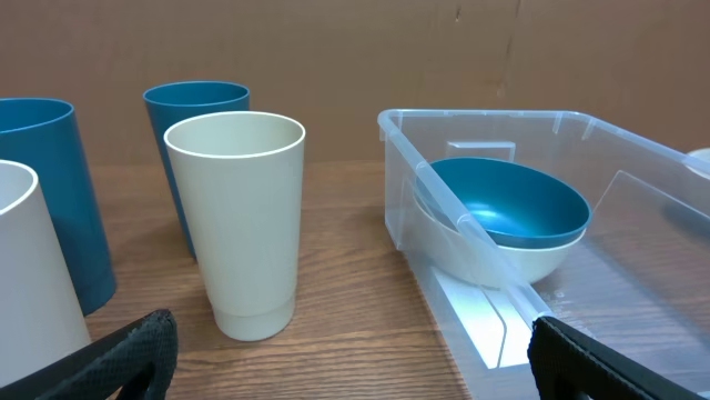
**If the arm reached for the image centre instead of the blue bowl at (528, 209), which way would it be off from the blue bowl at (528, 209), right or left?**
Left.

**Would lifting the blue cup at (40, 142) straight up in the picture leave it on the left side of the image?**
Yes.

